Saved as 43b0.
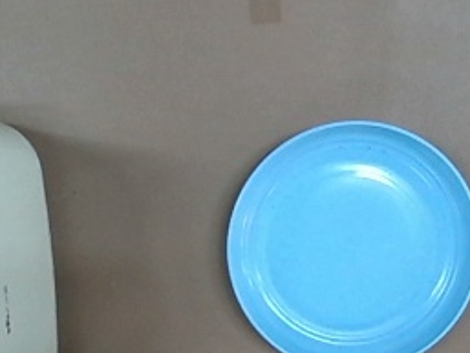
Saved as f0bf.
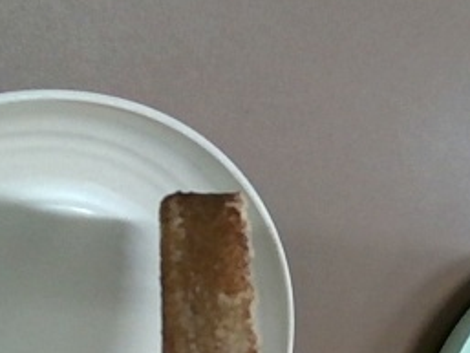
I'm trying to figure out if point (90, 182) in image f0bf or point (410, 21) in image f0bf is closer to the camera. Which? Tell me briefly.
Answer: Point (90, 182) in image f0bf is the nearer one.
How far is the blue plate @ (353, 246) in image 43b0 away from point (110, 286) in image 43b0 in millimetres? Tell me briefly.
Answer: Estimated: 199 mm.
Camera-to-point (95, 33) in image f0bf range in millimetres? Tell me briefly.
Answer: Close to 258 mm.
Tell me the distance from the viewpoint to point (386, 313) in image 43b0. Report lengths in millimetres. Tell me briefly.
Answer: I'd estimate 560 mm.
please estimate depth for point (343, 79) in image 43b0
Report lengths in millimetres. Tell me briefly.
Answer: Estimated at 562 mm.
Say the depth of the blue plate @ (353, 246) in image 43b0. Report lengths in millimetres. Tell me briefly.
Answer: Estimated at 560 mm.
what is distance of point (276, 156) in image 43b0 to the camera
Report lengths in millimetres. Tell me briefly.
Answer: 545 mm.
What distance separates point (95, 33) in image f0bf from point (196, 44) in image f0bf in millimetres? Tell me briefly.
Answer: My estimate is 41 mm.
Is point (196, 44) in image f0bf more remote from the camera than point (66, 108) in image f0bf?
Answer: Yep
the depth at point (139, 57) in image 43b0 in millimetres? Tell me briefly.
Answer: Roughly 566 mm from the viewpoint.
